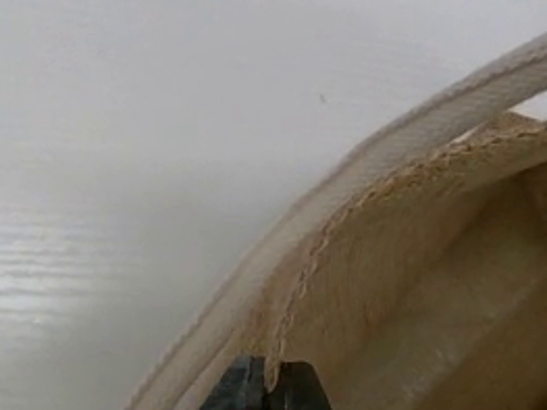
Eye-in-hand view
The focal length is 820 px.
Depth to the point at (132,275), please.
353 mm.
How distant is the point at (77,80) from the point at (23,404)?
140 mm.
So how far away from us is the point at (256,80) in this picture?
377 mm.
Where along the depth axis is the point at (77,80), counting from the camera?
360 mm.
